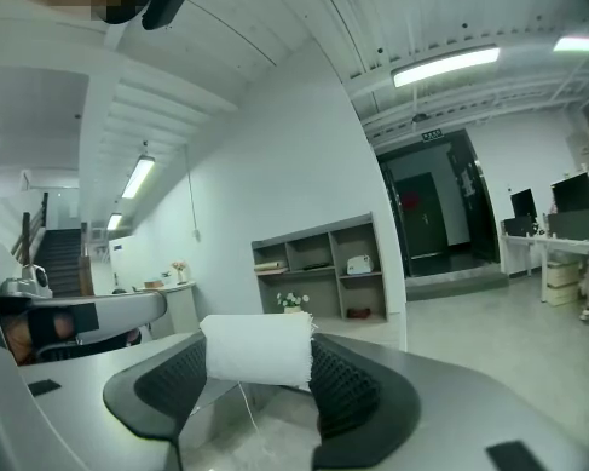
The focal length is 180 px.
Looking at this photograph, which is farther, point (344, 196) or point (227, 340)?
point (344, 196)

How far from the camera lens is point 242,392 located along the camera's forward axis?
0.993 metres

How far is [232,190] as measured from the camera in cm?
156.1

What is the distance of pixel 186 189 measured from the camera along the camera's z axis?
1949mm

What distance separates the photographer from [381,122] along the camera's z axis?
7.513ft

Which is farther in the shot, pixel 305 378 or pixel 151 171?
pixel 151 171

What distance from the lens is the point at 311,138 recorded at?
1202 mm

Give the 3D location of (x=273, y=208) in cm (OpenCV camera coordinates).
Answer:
(-15.2, -20.1, 135.6)

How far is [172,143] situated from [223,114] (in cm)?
82.5

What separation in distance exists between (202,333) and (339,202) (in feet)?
3.693

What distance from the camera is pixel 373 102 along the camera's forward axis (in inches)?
81.62

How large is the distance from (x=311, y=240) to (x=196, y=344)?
1.158 meters

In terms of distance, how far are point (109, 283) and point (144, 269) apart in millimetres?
1407

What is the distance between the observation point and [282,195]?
131.7 cm

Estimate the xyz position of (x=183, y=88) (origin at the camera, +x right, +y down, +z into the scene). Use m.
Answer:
(-0.866, -1.247, 1.101)

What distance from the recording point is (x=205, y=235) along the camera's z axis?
177.6 cm

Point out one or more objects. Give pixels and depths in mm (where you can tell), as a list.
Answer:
- desk [321, 273]
- white roll [241, 348]: 83 mm

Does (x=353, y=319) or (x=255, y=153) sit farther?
(x=255, y=153)
